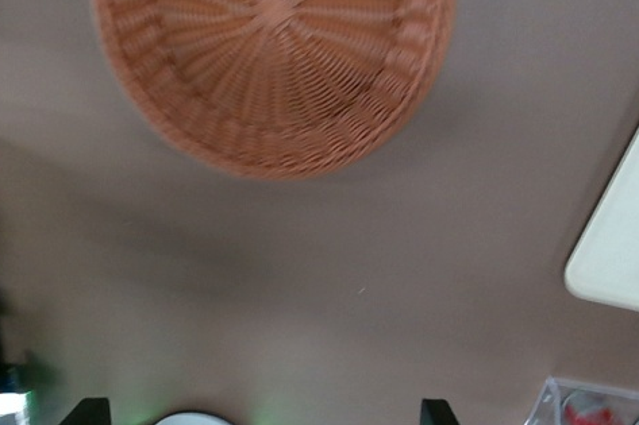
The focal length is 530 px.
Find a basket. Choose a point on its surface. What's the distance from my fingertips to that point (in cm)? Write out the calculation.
Where the fingertips would meet: at (270, 406), depth ≈ 16.3 cm
Basket: at (276, 37), depth ≈ 47.5 cm
Ahead = object depth − fingertip depth = 47.5 − 16.3 = 31.2 cm
Right of the fingertips ≈ -1.8 cm
Down from the fingertips ≈ -23.6 cm
Total distance = √(ahead² + right² + down²) = √(31.2² + (-1.8)² + (-23.6)²) = 39.2 cm
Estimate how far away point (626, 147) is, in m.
0.51
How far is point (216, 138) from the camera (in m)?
0.50
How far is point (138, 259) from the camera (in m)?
0.61
